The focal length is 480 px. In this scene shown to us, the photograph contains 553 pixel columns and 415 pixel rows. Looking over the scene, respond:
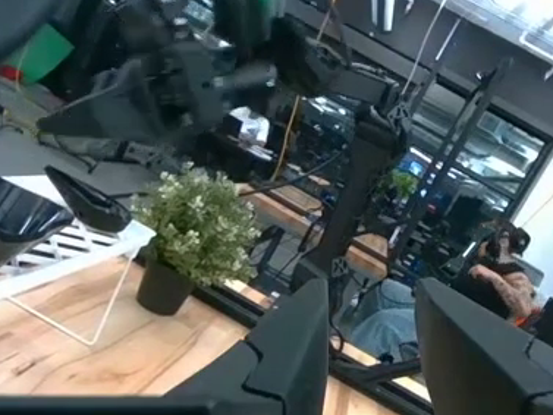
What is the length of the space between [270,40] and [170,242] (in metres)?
0.315

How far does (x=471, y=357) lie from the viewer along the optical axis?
7.1 cm

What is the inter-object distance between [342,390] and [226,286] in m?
0.293

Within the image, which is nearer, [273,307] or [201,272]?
[201,272]

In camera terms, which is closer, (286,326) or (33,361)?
(286,326)

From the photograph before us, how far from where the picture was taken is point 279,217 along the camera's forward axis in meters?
2.212

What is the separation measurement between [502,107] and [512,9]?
0.915 metres

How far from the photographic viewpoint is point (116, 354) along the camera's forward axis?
596mm

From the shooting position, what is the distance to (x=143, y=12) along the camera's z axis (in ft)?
1.343

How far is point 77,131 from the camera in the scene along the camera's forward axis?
0.392 metres

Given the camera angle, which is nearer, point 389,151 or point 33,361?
point 33,361

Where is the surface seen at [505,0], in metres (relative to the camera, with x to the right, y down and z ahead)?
(1.978, -1.792, 3.937)

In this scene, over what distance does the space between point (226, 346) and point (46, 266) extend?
1.328 ft

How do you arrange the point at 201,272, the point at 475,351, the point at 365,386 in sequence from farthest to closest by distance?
the point at 365,386 → the point at 201,272 → the point at 475,351

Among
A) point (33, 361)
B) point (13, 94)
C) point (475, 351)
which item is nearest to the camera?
point (475, 351)

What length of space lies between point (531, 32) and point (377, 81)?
4.376m

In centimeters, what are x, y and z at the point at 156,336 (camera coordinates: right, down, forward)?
(-16.4, 17.9, 67.6)

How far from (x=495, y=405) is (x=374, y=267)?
2301mm

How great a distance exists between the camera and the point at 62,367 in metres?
0.530

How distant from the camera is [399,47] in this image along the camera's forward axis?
4.595 metres

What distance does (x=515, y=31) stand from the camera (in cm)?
417.7

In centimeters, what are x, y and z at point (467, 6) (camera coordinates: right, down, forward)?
(174.2, -183.8, 420.2)

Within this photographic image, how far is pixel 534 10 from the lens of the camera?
3845 millimetres
